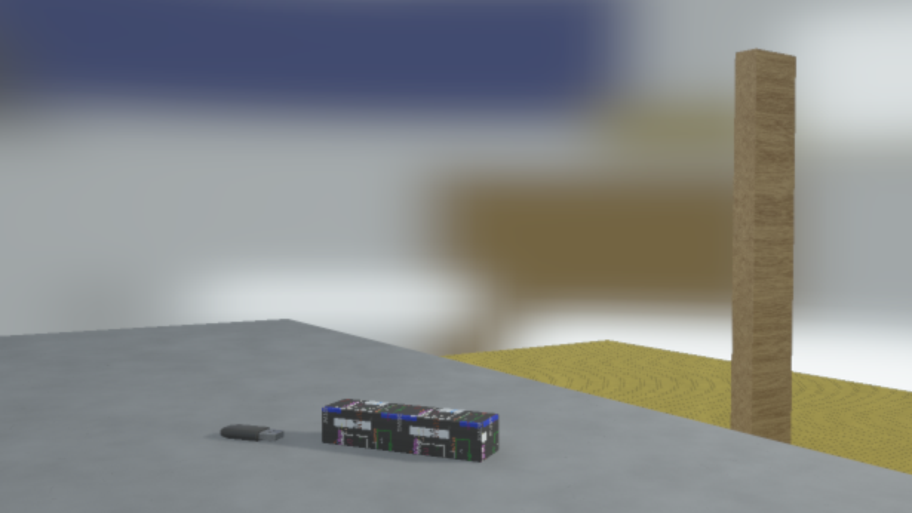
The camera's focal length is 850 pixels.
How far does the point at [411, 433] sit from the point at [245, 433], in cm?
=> 11.5
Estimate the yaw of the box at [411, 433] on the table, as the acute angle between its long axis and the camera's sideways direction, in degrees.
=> 23
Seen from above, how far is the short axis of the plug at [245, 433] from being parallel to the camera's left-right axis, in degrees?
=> 71
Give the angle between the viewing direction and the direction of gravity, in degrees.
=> 88
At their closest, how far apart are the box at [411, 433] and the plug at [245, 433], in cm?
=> 2.8
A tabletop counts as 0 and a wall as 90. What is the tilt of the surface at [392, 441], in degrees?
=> 90
